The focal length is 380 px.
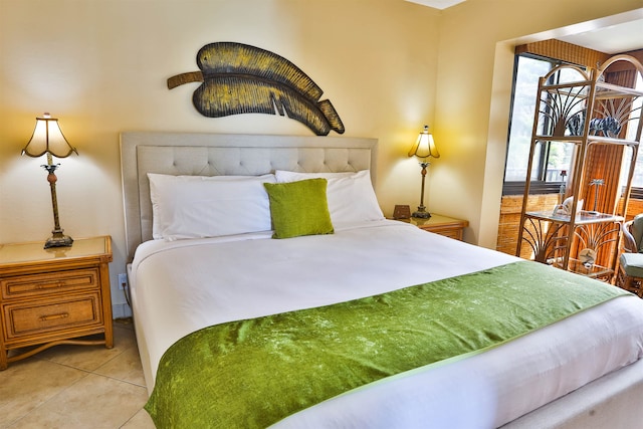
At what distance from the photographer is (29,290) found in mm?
2146

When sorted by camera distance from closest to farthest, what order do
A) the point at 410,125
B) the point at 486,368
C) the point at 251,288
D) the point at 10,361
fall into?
the point at 486,368
the point at 251,288
the point at 10,361
the point at 410,125

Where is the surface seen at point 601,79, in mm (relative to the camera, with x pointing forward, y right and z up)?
(4047, 2955, 1422)

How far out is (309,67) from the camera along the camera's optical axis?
3188 millimetres

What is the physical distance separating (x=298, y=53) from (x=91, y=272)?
2.20 meters

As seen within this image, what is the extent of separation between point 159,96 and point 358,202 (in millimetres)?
1654

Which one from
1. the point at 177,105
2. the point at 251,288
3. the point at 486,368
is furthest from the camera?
the point at 177,105

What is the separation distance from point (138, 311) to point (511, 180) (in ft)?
11.1

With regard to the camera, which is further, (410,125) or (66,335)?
(410,125)

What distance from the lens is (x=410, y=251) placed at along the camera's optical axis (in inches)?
89.9

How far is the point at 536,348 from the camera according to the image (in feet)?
4.28

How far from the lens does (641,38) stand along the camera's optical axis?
3.55 metres

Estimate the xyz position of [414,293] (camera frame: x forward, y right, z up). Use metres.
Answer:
(1.62, 0.39, -0.34)

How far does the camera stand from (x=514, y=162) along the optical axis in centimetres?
370

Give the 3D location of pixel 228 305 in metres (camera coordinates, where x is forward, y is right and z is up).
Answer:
(1.48, -0.36, -0.35)

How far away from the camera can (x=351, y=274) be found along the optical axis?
187cm

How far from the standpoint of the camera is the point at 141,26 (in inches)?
101

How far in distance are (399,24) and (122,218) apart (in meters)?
2.89

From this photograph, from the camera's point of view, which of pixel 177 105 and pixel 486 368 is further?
pixel 177 105

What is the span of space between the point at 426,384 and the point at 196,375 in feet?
2.14

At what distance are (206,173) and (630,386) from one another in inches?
104

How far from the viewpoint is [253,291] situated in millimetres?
1629

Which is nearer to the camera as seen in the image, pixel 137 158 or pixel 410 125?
pixel 137 158
